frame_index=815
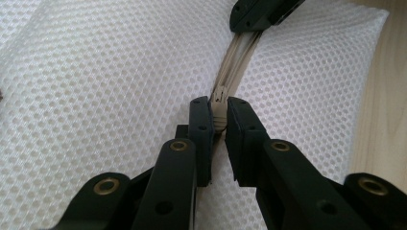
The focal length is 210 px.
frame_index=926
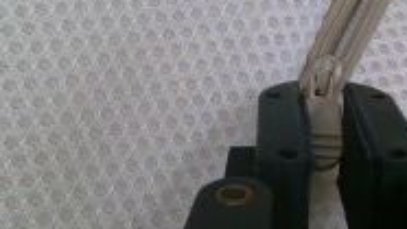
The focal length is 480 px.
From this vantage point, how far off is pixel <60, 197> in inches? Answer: 4.5 inches
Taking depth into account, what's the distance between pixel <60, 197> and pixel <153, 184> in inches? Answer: 0.8 inches
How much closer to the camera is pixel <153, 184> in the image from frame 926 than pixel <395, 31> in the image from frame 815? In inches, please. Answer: 1.5 inches
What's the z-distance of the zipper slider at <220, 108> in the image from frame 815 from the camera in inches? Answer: 4.1 inches
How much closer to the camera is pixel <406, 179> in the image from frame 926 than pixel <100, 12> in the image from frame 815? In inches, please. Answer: 2.1 inches
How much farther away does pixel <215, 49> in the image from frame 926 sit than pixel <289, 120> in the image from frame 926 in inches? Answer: 1.4 inches
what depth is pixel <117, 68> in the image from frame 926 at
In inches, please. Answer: 4.8 inches
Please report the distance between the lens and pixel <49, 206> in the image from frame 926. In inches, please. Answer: 4.5 inches
